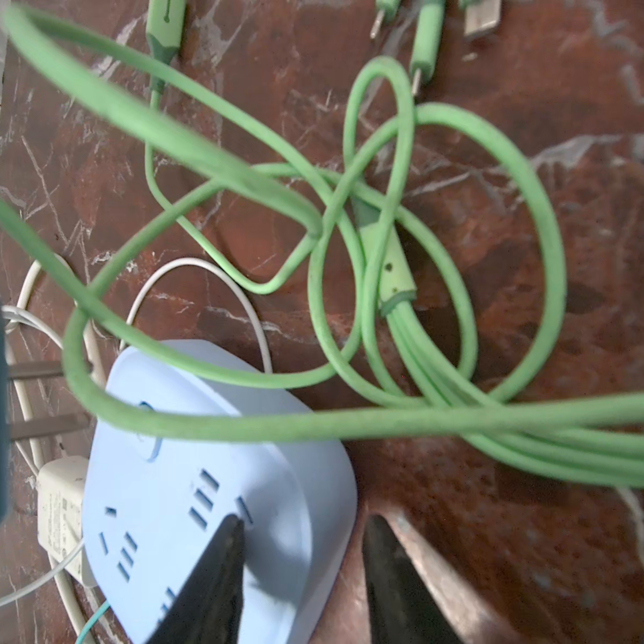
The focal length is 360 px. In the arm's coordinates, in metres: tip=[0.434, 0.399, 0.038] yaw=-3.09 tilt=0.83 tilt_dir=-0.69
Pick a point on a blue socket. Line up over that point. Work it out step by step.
Blue socket: at (215, 503)
Going straight down, the gripper lands at: (296, 531)
Gap right in the image ≈ -0.023 m
Gap up in the image ≈ 0.004 m
Image right, in the arm's axes = (cos(yaw), sin(yaw)) = (cos(-3.09), sin(-3.09)) = (-0.999, -0.052)
Image up, in the arm's axes = (-sin(yaw), cos(yaw)) = (0.052, -0.999)
Move = gap right · image right + gap up · image up = -0.023 · (-0.999, -0.052) + 0.004 · (0.052, -0.999) = (0.023, -0.003) m
New position = tip + move = (0.434, 0.399) + (0.023, -0.003) = (0.457, 0.396) m
Length of the move = √(0.023² + (-0.003)²) = 0.023 m
Already lined up (within 0.02 m)? 0.023 ≥ 0.02, so no
